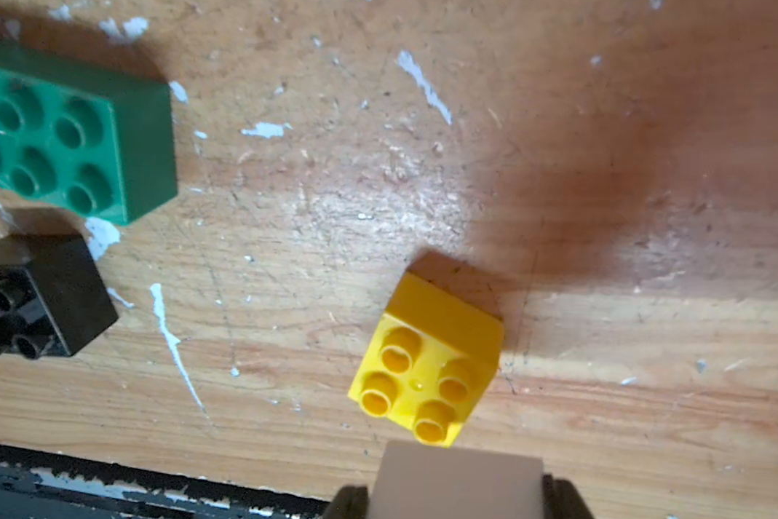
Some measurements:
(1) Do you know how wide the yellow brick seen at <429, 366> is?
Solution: 1.3 in
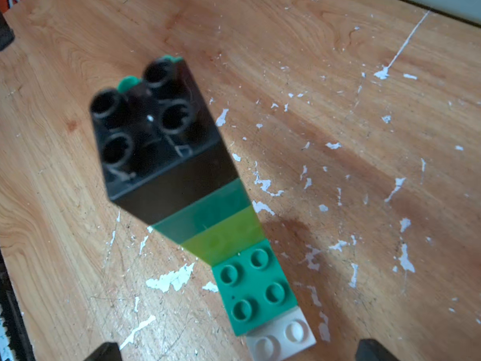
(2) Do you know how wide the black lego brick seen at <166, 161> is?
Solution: 1.1 in
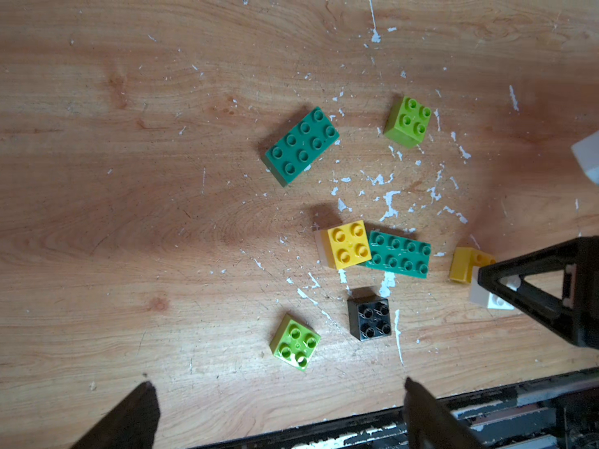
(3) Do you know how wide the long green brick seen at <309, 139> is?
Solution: 1.2 in
